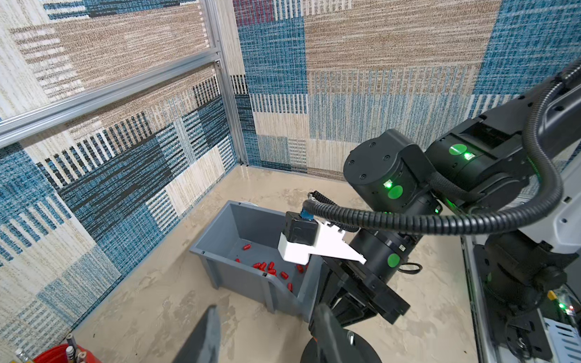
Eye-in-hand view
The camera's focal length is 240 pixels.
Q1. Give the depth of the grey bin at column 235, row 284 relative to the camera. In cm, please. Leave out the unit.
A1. 47.4

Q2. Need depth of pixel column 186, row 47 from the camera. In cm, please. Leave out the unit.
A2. 65.5

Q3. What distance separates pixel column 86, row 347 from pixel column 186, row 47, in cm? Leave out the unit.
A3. 71.1

